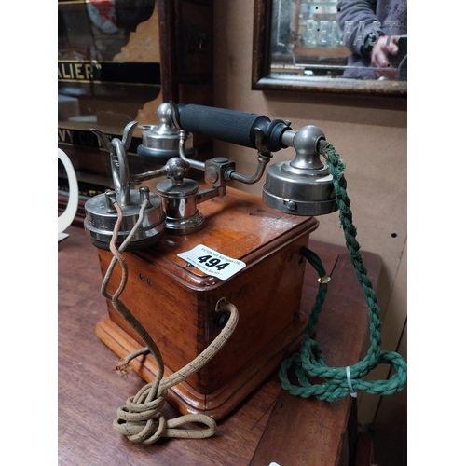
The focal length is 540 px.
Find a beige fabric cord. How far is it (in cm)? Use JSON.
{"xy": [155, 392], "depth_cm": 45.8}
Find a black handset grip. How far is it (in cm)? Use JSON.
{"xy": [231, 126], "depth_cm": 50.0}
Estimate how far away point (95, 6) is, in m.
0.709
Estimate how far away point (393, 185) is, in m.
0.700
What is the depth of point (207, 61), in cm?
72.6
